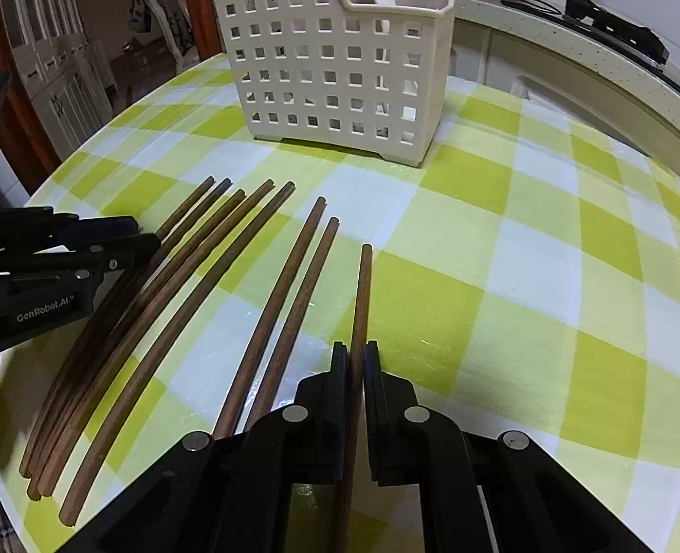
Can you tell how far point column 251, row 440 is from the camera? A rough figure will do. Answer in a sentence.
From the lens, point column 251, row 440 is about 7 centimetres away.

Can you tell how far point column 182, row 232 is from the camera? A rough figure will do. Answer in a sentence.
From the lens, point column 182, row 232 is about 18 centimetres away.

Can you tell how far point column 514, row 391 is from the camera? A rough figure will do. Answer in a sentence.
From the lens, point column 514, row 391 is about 12 centimetres away.

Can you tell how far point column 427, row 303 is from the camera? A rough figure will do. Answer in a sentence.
From the lens, point column 427, row 303 is about 14 centimetres away.

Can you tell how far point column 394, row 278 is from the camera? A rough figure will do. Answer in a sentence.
From the lens, point column 394, row 278 is about 15 centimetres away.

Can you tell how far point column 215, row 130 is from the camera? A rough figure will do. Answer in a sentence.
From the lens, point column 215, row 130 is about 26 centimetres away.

